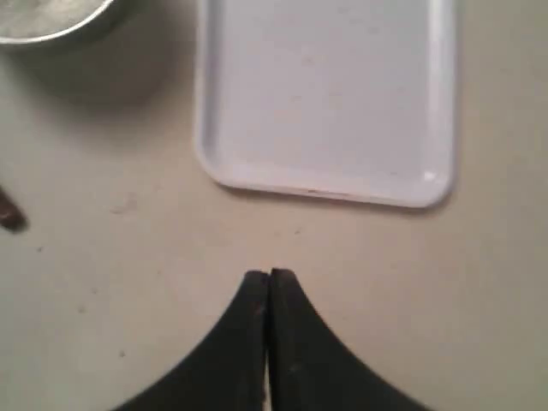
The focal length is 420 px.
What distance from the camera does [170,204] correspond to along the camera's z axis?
308 millimetres

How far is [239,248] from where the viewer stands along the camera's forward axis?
31.2cm

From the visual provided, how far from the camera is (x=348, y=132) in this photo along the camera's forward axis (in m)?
0.326

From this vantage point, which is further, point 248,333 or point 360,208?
point 360,208

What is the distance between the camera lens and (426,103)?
1.102ft

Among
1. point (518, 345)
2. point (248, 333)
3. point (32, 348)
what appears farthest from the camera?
point (518, 345)

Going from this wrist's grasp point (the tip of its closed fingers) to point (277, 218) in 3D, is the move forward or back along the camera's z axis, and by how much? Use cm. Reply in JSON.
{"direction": "forward", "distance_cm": 19.7}

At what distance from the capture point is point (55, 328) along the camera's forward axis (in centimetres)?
29.5

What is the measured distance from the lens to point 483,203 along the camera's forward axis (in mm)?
340

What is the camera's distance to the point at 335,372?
0.070 metres

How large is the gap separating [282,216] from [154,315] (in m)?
0.116

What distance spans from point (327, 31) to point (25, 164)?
24.2 cm

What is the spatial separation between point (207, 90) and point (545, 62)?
28.1 cm

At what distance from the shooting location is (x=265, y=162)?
0.317m

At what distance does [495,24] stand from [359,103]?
5.43 inches

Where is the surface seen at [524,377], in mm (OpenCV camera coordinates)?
(199, 150, 337)

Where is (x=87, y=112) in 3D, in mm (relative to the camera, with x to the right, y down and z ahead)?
(-132, -54, 304)

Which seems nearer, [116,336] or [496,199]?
[116,336]

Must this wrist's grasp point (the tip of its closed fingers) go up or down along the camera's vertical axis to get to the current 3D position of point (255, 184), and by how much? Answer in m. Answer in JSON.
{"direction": "up", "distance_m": 0.035}

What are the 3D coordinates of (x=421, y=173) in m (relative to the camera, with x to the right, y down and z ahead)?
(0.117, -0.012, 0.332)

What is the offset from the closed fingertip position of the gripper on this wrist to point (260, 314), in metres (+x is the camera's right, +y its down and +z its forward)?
(-0.002, -0.005, -0.030)

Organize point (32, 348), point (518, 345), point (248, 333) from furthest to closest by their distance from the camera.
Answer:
point (518, 345) → point (32, 348) → point (248, 333)

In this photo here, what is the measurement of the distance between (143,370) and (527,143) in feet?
1.135

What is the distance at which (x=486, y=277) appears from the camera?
0.337 meters

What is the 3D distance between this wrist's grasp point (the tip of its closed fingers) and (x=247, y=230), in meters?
0.195

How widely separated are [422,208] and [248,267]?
0.471 ft
